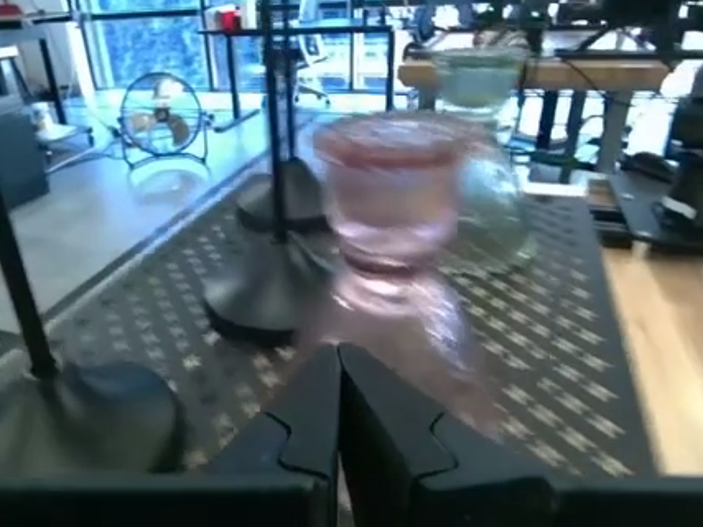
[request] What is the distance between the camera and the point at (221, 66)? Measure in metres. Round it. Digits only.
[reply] 4.7
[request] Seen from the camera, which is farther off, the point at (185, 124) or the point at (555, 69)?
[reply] point at (185, 124)
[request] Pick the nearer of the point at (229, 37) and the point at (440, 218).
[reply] point at (440, 218)
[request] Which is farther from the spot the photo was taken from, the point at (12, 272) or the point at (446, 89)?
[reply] point at (446, 89)
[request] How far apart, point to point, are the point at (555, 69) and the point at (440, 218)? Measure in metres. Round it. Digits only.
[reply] 1.7
